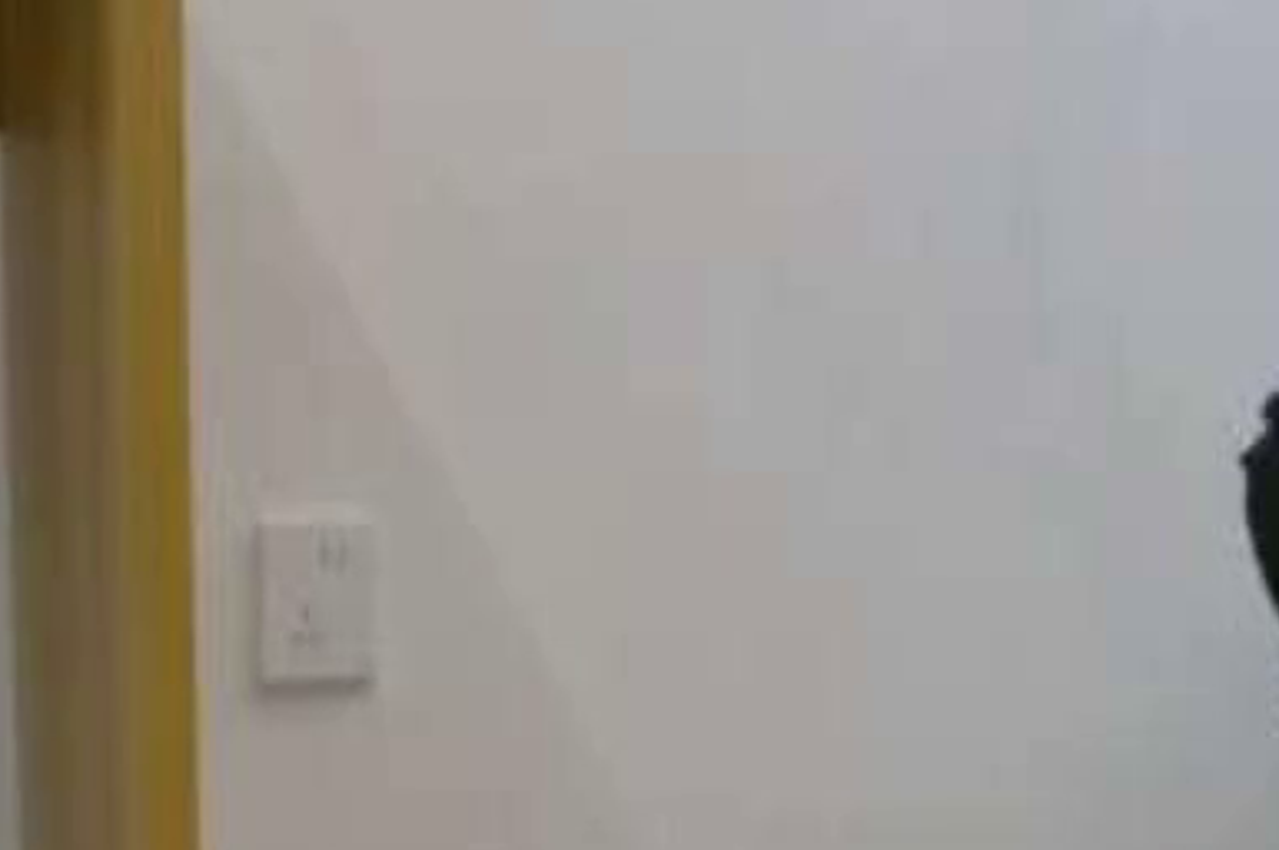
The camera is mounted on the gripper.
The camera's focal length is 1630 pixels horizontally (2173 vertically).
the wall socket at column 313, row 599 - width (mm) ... 86
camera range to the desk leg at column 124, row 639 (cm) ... 61.4
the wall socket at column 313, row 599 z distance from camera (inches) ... 44.3
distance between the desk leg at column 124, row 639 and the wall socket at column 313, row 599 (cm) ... 51.2
